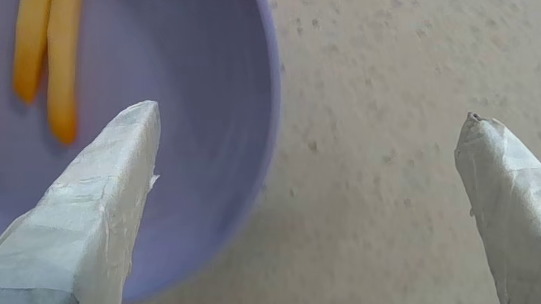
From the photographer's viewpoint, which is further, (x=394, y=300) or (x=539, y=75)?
(x=394, y=300)

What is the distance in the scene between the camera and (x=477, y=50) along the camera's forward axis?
0.156 m

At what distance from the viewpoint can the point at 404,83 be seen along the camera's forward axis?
16.2 centimetres

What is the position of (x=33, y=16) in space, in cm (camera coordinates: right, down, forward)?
(-7.8, -4.4, 14.4)

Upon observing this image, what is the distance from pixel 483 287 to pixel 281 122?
0.446ft

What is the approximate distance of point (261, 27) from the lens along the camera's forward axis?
140mm

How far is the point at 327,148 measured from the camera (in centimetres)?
17.6

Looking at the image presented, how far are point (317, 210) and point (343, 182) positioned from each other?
1.8 centimetres

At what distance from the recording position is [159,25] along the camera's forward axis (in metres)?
0.151

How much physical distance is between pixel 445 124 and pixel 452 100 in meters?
0.010

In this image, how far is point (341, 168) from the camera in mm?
181

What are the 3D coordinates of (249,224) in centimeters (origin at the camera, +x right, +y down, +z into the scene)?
(-0.9, 3.2, 19.6)

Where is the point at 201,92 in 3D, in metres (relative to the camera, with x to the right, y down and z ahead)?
(-0.025, -0.021, 0.159)

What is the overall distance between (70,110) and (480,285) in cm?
20.2

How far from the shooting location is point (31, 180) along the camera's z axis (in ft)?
0.583

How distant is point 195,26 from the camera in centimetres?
14.8

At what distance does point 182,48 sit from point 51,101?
52 mm

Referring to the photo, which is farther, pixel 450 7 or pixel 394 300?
pixel 394 300

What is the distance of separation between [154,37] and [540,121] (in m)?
0.148

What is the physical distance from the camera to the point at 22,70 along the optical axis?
15.3cm

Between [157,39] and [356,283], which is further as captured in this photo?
[356,283]
